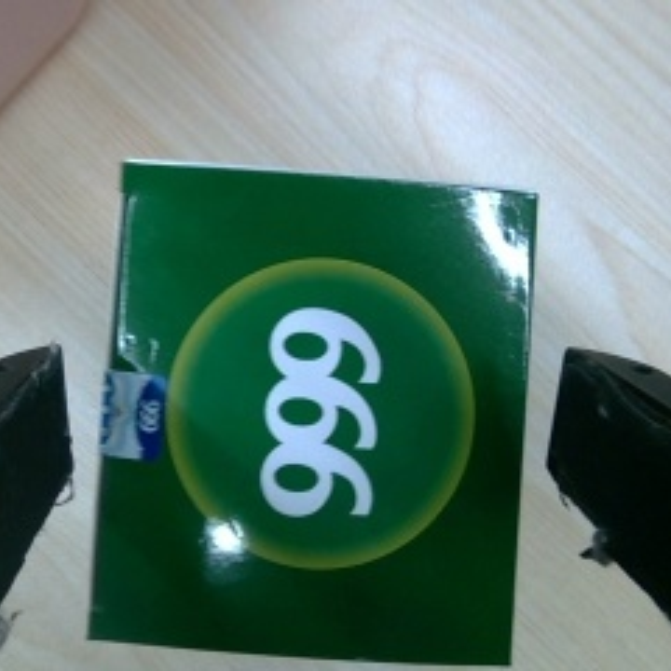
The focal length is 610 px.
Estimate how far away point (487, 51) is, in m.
0.188
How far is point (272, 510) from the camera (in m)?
0.107
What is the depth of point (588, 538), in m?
0.186
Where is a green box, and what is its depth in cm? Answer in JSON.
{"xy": [314, 398], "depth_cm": 10.8}
